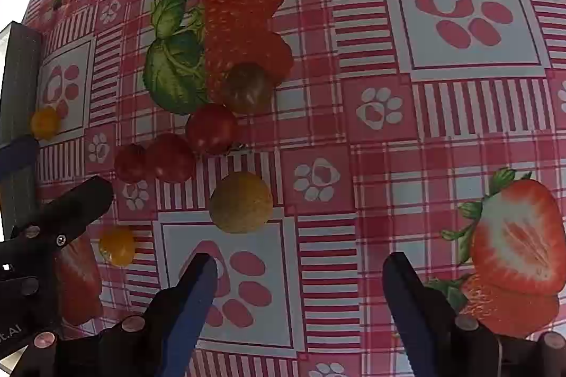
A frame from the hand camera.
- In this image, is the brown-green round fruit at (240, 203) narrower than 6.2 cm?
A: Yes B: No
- A
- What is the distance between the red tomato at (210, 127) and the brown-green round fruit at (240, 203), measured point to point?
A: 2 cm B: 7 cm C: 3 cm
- C
